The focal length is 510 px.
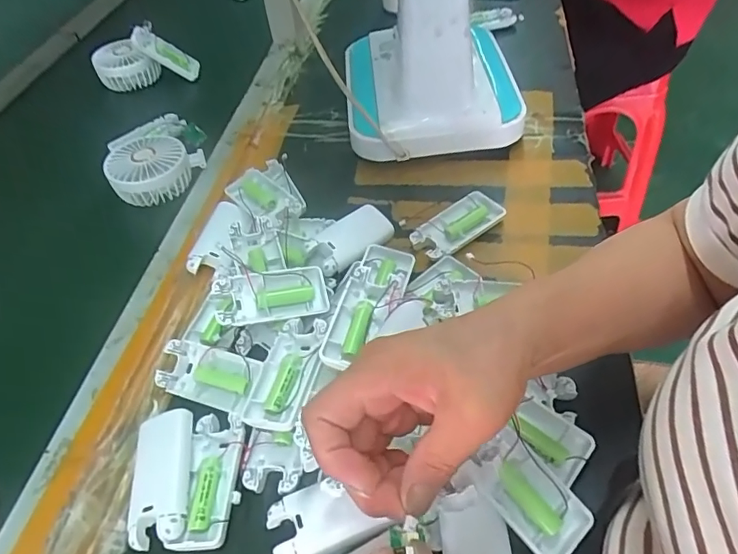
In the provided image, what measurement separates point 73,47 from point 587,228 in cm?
90.0

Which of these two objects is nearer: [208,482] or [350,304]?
[208,482]

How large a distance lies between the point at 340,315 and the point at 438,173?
240 millimetres

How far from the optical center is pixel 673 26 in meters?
1.068

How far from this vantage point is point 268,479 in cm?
36.9

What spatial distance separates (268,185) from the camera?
1.841 ft

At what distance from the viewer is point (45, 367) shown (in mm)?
993

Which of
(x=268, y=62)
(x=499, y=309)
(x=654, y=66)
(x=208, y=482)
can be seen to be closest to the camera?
(x=499, y=309)

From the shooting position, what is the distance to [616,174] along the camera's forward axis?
1763mm

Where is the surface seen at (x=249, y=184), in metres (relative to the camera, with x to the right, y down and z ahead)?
(-0.132, -0.102, 0.565)

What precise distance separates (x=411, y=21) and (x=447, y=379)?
0.407m

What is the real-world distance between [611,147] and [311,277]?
157.8 cm

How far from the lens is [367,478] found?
0.217m

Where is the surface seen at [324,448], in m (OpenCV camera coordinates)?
(-0.019, 0.074, 0.221)

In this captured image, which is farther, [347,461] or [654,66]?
[654,66]

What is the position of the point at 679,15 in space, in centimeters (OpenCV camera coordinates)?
(63.8, -53.7, 105.4)

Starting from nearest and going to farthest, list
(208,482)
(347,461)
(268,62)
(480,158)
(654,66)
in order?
(347,461) < (208,482) < (480,158) < (268,62) < (654,66)

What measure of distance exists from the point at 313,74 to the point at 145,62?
239mm

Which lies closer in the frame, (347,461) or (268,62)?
(347,461)

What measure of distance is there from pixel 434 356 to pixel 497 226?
0.306 meters

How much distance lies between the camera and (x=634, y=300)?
30.2 centimetres

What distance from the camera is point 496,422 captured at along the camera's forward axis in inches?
8.58

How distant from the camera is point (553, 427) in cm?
35.4
